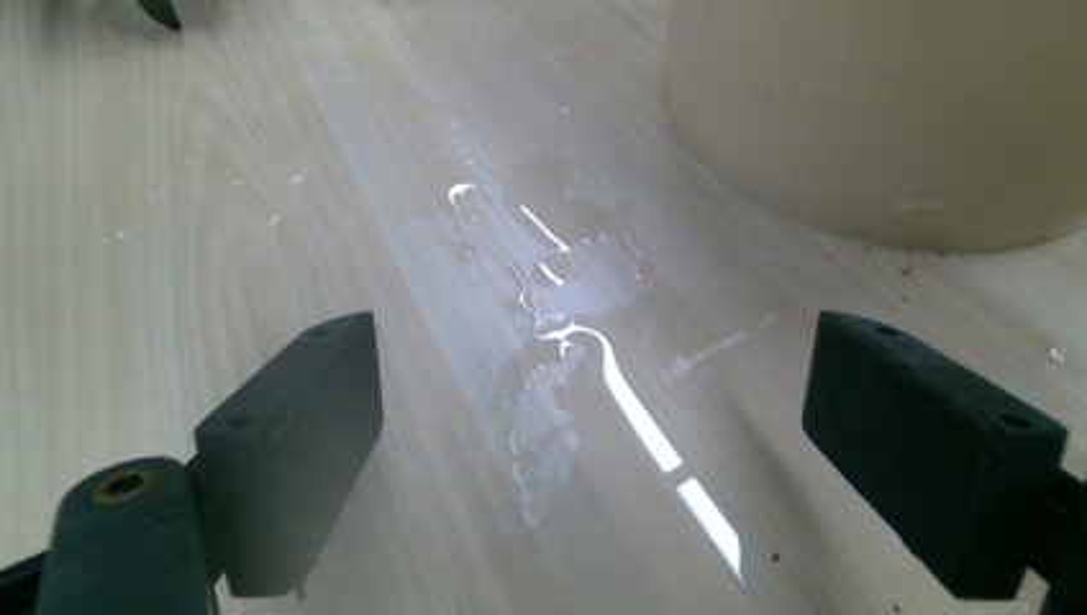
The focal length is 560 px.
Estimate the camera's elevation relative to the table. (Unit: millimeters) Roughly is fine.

It's 118 mm up.

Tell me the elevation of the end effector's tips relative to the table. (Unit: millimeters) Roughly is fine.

The drop is 20 mm.

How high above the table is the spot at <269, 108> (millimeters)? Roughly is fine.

Its height is 0 mm.

